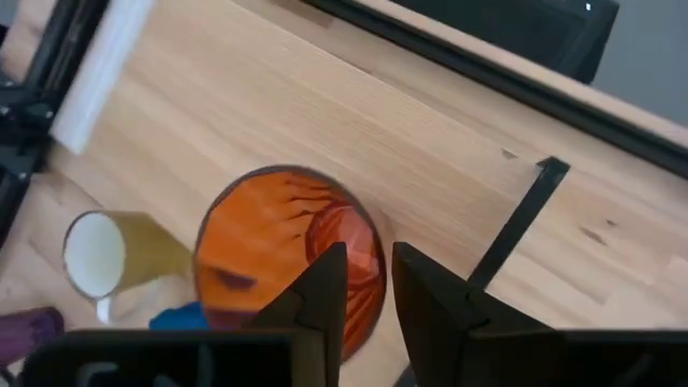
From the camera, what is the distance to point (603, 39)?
0.665 metres

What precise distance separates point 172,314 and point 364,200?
0.338 metres

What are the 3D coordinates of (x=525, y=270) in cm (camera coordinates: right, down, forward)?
(19.2, 7.8, 36.0)

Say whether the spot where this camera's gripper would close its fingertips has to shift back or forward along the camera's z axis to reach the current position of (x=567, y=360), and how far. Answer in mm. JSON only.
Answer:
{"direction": "back", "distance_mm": 71}

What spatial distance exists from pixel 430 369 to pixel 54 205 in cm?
71.8

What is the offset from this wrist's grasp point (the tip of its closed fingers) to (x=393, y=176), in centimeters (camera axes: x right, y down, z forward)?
(2.8, -3.2, 14.4)

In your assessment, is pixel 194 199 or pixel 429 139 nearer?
pixel 429 139

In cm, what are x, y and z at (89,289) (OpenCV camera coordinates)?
(-27.8, 10.5, 38.1)

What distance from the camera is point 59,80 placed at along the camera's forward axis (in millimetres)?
542

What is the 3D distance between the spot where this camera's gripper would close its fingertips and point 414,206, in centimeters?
14.5

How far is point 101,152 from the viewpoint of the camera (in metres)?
0.349

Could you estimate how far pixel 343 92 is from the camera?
0.885 ft

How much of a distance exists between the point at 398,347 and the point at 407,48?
32.4 centimetres

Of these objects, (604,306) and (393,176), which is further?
(604,306)

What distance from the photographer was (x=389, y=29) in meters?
0.410

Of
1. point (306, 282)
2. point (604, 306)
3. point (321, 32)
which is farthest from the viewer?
point (321, 32)

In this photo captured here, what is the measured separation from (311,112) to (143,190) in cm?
18.3

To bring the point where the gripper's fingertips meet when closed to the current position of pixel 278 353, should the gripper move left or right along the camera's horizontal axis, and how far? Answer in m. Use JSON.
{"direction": "left", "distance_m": 0.017}

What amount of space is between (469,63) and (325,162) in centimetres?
21.8

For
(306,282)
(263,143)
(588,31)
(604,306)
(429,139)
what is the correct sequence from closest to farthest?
(306,282) → (429,139) → (263,143) → (604,306) → (588,31)

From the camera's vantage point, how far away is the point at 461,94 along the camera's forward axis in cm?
38.7

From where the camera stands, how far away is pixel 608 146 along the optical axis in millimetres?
341

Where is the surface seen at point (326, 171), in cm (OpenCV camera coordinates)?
(-1.1, -1.8, 27.0)

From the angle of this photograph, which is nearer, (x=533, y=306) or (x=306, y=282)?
(x=306, y=282)

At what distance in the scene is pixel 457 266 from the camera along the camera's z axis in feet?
0.783

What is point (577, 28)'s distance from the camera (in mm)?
679

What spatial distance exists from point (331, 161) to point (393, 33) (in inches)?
8.87
